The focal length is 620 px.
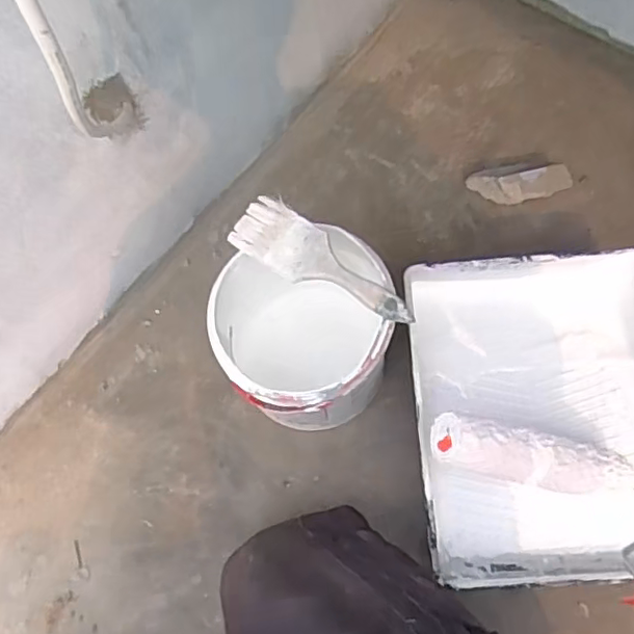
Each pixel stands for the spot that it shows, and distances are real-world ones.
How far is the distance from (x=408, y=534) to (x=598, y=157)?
1.795 feet

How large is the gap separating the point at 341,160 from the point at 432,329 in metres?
0.292

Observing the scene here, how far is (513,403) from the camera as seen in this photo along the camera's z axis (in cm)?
70.8

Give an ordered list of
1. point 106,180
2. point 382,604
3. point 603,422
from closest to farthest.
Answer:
point 382,604
point 106,180
point 603,422

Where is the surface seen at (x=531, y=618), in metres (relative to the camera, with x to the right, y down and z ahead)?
(0.224, 0.315, 0.650)

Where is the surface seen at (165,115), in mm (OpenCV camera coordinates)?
(-158, -211, 653)

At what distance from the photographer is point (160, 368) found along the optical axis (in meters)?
0.773

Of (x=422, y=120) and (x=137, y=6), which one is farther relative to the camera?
(x=422, y=120)

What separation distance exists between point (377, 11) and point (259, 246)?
493 mm

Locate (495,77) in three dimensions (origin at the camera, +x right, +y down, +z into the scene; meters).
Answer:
(0.252, -0.338, 0.880)

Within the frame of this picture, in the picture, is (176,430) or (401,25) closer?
(176,430)

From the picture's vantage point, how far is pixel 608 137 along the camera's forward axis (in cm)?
83.2

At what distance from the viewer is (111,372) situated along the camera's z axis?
30.19 inches

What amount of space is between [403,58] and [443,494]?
612 mm

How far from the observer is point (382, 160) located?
86.1 cm

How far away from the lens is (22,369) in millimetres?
691

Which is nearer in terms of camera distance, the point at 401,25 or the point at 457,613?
the point at 457,613

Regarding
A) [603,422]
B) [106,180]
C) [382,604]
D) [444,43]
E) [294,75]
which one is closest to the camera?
[382,604]

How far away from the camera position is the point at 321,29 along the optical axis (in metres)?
0.815

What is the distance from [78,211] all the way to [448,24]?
61.0cm

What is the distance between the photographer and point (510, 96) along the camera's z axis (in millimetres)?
857

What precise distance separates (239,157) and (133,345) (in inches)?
10.87

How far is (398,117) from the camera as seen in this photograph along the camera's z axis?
88.0 centimetres
